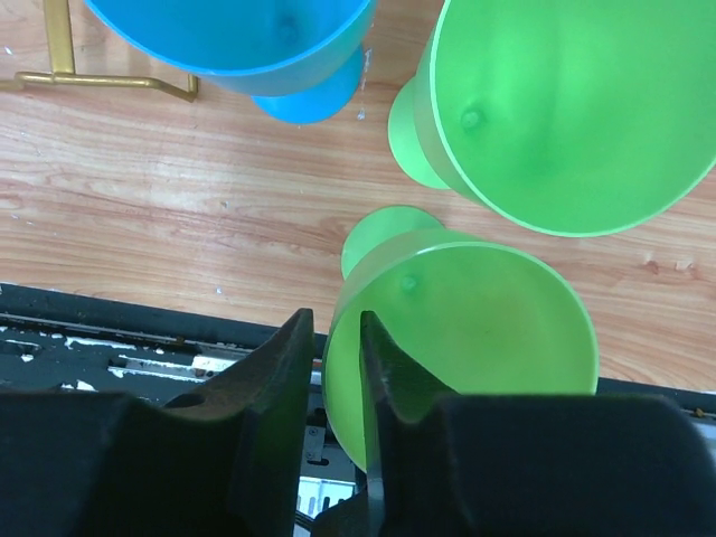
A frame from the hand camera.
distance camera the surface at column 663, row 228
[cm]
28.8 cm
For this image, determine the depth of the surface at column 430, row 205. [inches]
11.1 in
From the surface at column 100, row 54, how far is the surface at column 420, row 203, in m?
0.214 m
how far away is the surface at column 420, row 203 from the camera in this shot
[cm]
28.1 cm
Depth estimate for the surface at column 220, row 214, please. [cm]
28.1 cm
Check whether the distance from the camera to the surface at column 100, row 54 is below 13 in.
Yes
